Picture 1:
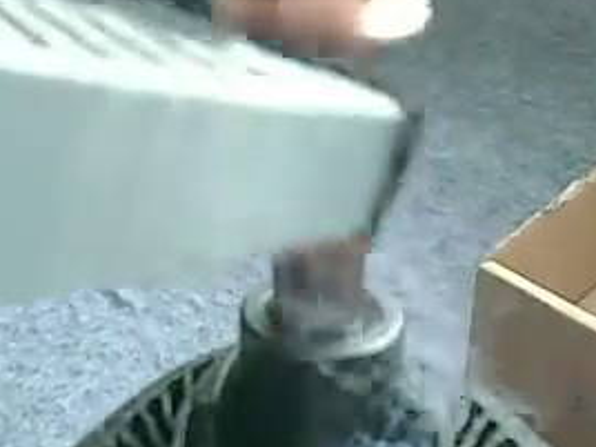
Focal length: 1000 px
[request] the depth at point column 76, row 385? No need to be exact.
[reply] About 30 cm from the camera.
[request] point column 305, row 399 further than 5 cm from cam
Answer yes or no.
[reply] Yes.
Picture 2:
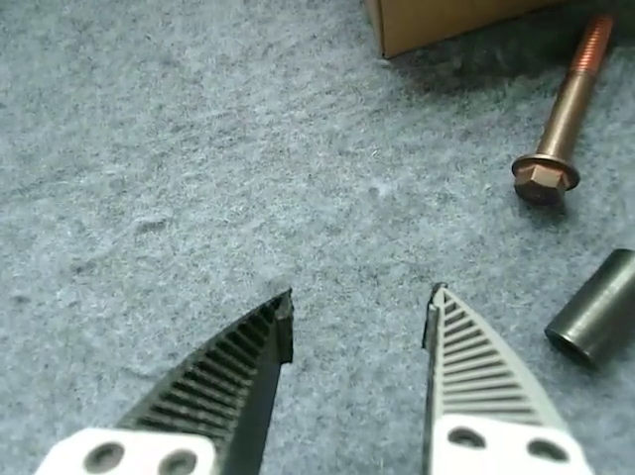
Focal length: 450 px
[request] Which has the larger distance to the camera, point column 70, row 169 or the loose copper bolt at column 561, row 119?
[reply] I think point column 70, row 169.
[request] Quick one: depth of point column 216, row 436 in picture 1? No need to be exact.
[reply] I'd estimate 11 cm.
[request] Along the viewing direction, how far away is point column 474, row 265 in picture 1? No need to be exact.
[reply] Roughly 34 cm.
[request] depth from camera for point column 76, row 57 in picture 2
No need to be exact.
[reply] Approximately 22 cm.
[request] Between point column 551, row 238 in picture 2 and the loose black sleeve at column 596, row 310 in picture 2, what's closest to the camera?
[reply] The loose black sleeve at column 596, row 310 in picture 2 is the nearer one.
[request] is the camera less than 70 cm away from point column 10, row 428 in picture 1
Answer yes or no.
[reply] Yes.
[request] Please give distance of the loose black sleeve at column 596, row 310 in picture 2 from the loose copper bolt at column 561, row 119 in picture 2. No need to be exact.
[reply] Looks like 6 cm.
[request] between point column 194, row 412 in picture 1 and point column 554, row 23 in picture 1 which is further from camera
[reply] Point column 554, row 23 in picture 1 is further away.
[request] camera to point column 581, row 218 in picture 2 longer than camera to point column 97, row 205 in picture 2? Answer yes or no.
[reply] No.
